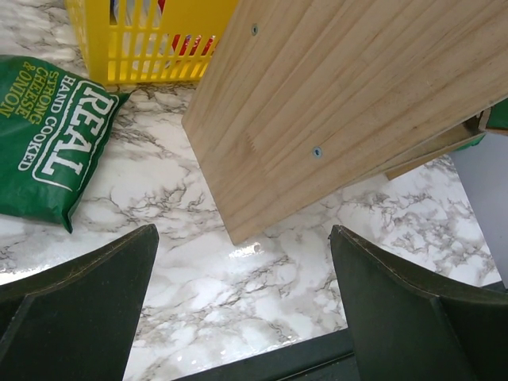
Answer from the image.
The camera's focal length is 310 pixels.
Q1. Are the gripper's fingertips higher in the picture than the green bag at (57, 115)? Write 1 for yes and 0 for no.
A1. 0.

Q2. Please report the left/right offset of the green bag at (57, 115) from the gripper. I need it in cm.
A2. Left by 21.2 cm.

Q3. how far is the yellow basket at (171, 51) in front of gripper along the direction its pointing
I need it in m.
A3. 0.318 m.

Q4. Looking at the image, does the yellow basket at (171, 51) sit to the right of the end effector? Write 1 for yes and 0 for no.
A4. 0

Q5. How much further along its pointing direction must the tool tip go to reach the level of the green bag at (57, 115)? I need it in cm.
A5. 20.2 cm.

